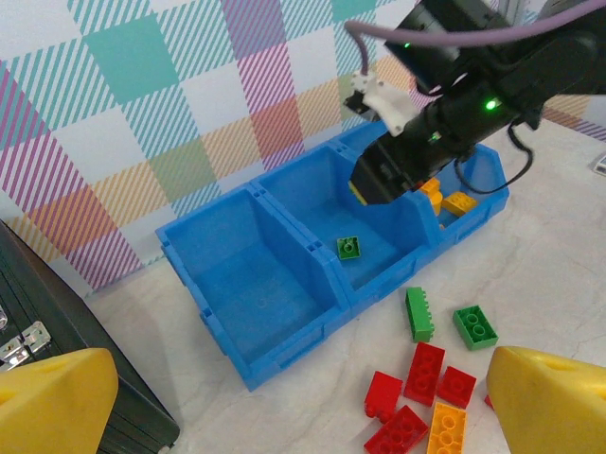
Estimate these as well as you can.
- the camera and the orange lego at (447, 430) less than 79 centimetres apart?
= yes
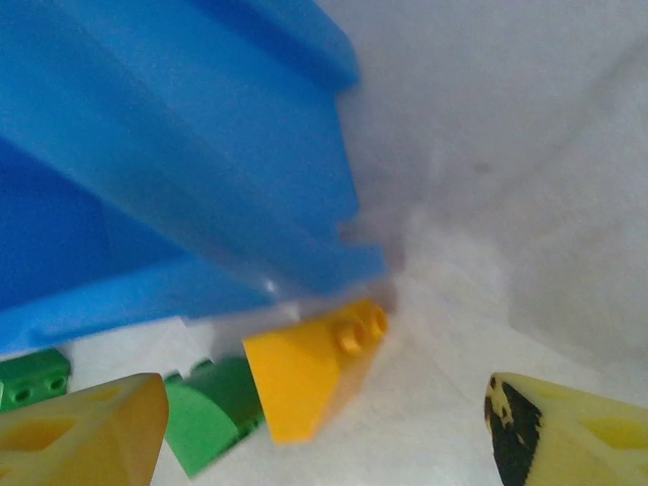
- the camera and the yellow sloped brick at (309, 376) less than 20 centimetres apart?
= yes
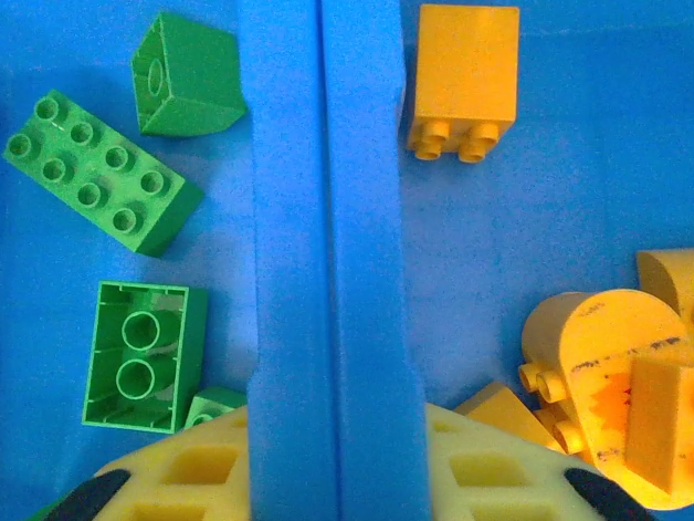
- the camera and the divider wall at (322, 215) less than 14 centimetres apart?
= yes
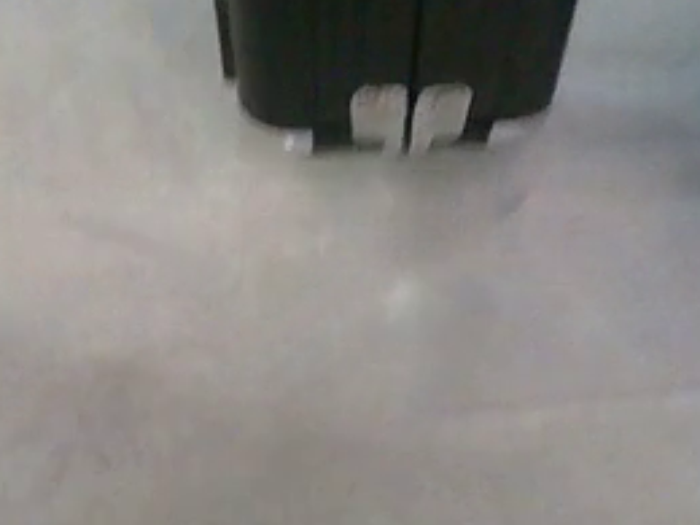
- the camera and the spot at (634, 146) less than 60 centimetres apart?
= yes
